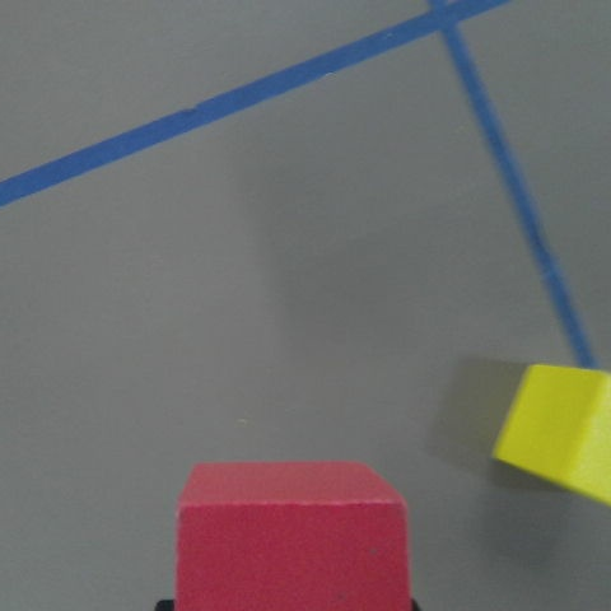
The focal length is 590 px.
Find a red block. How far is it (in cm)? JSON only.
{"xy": [276, 535], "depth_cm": 12.7}
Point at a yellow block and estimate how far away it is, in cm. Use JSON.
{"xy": [577, 429], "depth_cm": 25.5}
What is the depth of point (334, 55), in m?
0.283
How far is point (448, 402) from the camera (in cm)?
29.0
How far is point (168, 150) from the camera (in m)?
0.270
